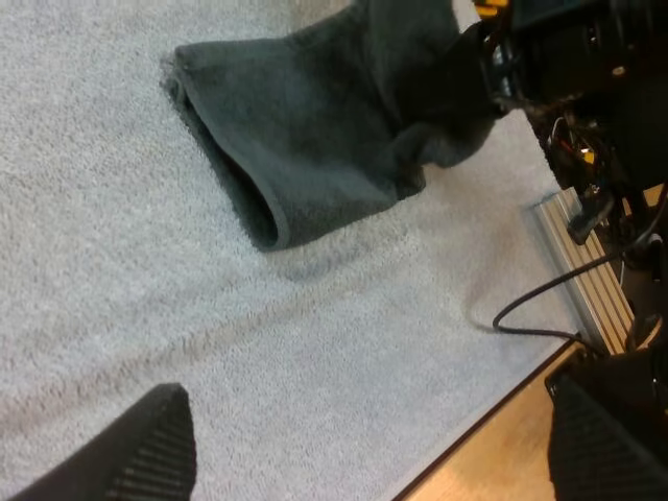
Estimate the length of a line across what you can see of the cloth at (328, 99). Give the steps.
Real span ~ 14.1 cm
Edge pixels: (303, 29), (369, 214)
Span in pixels = sqrt((369 - 303)**2 + (214 - 29)**2) = 196 px
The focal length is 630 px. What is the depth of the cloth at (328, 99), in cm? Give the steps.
Distance from the camera = focal length * real span / span in pixels = 630 * 14.1 / 196 = 45.3 cm
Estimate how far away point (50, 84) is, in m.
0.34
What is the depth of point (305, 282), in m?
0.41
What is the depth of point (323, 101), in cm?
44.8
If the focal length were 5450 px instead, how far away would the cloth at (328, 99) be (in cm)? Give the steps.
Distance from the camera = focal length * real span / span in pixels = 5450 * 14.1 / 196 = 392.1 cm
